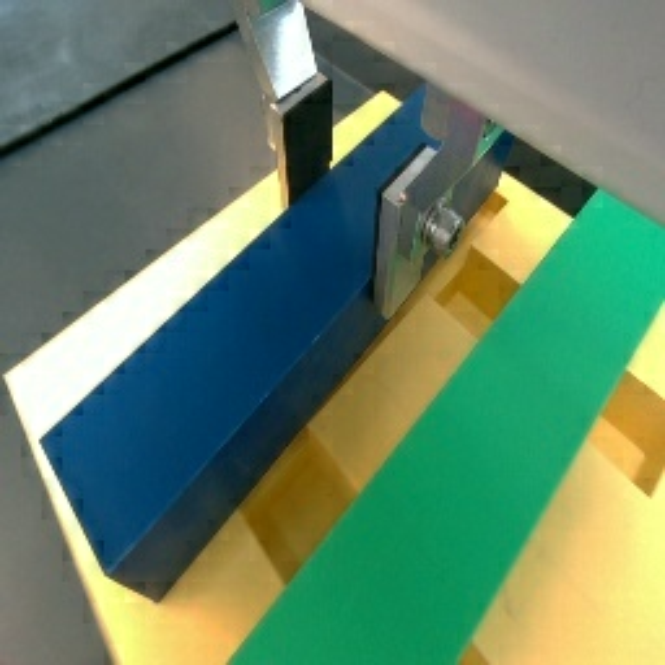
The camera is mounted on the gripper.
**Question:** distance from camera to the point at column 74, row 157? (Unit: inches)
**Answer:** 12.6 inches

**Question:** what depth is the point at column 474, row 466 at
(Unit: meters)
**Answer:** 0.113 meters

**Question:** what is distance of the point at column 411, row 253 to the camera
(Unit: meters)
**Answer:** 0.132 meters

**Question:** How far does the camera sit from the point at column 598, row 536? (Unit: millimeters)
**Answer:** 128 millimeters

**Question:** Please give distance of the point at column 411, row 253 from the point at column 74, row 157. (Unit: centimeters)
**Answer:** 30.7 centimeters

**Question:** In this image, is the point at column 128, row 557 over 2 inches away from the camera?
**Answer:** yes

